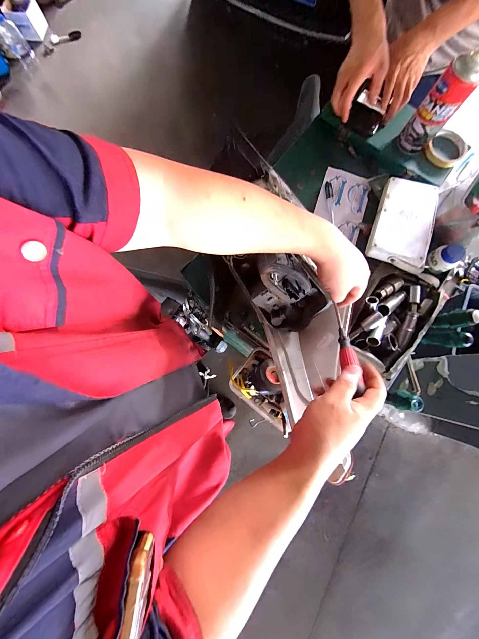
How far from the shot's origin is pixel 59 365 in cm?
20.1

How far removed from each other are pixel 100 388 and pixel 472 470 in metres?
2.020

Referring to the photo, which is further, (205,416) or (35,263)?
(205,416)

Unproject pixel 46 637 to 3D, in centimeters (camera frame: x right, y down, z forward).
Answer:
(-11.2, 18.4, 15.1)

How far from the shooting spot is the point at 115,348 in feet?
0.829

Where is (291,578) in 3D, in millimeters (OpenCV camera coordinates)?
(287, 1421, 1427)

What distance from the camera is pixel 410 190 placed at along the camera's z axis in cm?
56.0

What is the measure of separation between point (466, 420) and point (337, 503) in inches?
35.60

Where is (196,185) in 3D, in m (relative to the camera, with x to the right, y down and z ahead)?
(-0.046, -0.145, 0.281)

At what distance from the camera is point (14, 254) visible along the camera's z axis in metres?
0.180

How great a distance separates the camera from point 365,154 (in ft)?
1.983

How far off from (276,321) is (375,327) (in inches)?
7.49

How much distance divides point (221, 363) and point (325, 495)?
0.892 m

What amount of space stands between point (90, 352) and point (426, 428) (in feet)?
5.389

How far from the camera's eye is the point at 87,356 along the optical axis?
0.223 metres

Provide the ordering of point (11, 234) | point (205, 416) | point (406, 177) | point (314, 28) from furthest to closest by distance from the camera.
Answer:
point (314, 28) → point (406, 177) → point (205, 416) → point (11, 234)

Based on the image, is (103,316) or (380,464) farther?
(380,464)

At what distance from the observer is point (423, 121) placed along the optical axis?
1.718 ft

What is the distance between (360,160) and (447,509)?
1777mm

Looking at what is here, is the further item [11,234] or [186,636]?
[186,636]

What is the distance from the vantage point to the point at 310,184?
2.021ft

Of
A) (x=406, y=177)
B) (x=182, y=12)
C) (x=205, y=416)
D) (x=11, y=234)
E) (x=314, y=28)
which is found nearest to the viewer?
(x=11, y=234)

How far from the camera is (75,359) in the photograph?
21.3 cm
